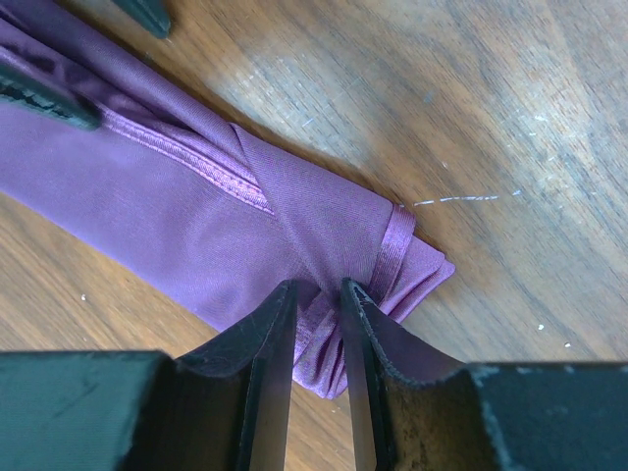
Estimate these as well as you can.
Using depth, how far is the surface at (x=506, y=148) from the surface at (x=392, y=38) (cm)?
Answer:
5.0 centimeters.
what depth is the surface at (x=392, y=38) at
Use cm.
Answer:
11.9 centimeters.
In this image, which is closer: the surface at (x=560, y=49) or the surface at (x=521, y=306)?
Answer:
The surface at (x=560, y=49).
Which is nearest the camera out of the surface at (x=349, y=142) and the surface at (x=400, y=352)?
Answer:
The surface at (x=400, y=352).
